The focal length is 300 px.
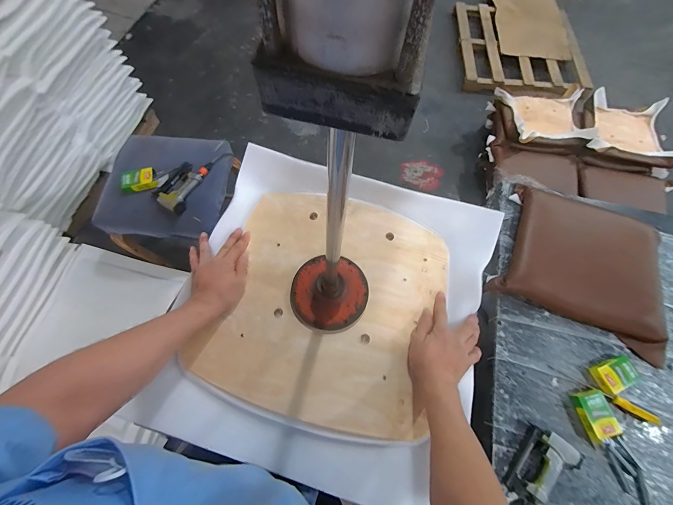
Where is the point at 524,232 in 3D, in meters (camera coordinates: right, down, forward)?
(0.654, -0.070, 1.044)

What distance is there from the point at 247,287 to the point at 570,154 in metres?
2.124

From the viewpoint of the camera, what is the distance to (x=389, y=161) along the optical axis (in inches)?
88.68

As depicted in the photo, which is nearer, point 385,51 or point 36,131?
point 385,51

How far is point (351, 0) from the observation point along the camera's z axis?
10.4cm

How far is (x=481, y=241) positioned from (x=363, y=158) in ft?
5.957

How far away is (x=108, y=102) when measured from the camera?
173.5 centimetres

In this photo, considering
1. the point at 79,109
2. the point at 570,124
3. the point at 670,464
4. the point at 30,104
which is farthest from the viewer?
the point at 570,124

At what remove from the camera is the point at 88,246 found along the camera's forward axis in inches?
52.69

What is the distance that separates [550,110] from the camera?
186.3 cm

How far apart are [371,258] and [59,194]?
183.1cm

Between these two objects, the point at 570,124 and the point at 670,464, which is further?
the point at 570,124

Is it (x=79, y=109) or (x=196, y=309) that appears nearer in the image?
(x=196, y=309)

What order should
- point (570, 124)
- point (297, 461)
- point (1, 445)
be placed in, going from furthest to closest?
point (570, 124), point (297, 461), point (1, 445)

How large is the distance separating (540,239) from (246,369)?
3.309ft

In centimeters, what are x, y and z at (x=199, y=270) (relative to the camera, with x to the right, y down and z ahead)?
(-26.5, 3.6, 58.1)

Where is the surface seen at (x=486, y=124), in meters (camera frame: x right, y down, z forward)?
(1.105, -0.943, 2.199)

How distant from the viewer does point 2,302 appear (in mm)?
1071

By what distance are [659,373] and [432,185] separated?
1.500 m

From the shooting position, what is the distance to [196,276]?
1.911 ft

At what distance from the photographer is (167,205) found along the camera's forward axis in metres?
1.074

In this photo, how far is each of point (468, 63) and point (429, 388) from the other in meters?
2.686

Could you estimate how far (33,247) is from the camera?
1167mm
